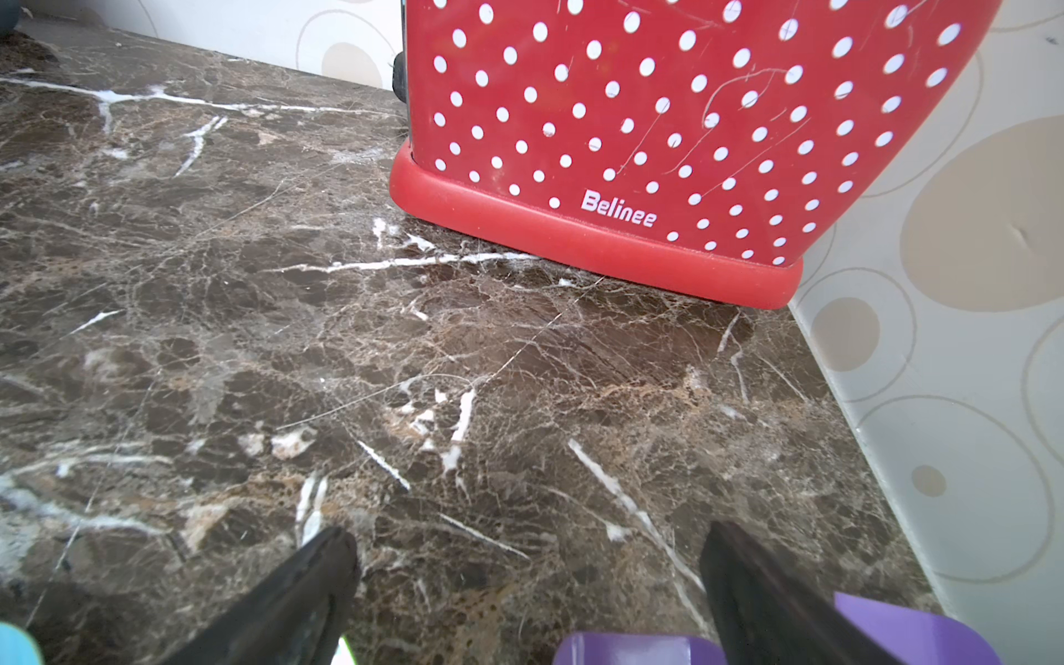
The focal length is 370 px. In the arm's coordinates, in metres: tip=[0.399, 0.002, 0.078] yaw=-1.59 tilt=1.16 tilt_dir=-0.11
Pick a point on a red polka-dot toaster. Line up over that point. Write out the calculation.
Red polka-dot toaster: pixel (662, 132)
Going straight down, the gripper lands at: (496, 582)
Error right in the image ≈ 0.056 m
Error up in the image ≈ 0.162 m
Image right, in the arm's axes = (cos(yaw), sin(yaw)) = (cos(-1.59), sin(-1.59)) = (-0.019, -1.000)
Image up, in the arm's axes = (-sin(yaw), cos(yaw)) = (1.000, -0.019)
Move = error right · image right + error up · image up = 0.056 · (-0.019, -1.000) + 0.162 · (1.000, -0.019) = (0.161, -0.059) m
New position = tip + move = (0.399, 0.002) + (0.161, -0.059) = (0.560, -0.057) m
Distance to move = √(0.161² + (-0.059)²) = 0.171 m
Lined up before moving (within 0.02 m)? 0.171 ≥ 0.02, so no
